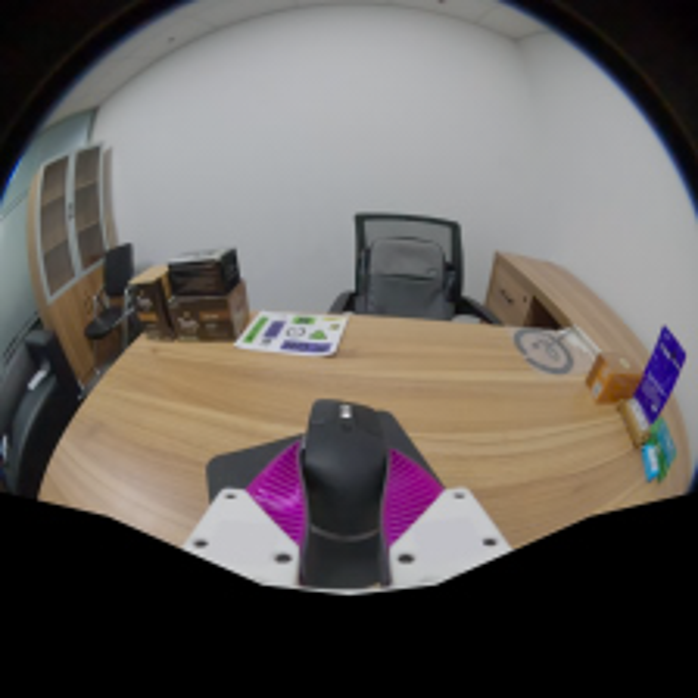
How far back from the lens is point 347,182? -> The distance from the camera to point 347,182 is 1.344 m.
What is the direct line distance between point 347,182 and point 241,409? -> Straight-line distance, point 347,182 to point 241,409: 1.425 m.
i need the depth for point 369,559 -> Point 369,559 appears at a camera distance of 0.205 m.
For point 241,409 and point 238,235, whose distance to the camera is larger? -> From the camera's viewpoint, the farther of point 241,409 and point 238,235 is point 238,235.
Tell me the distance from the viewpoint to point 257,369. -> From the viewpoint of this photo, point 257,369 is 0.443 m away.
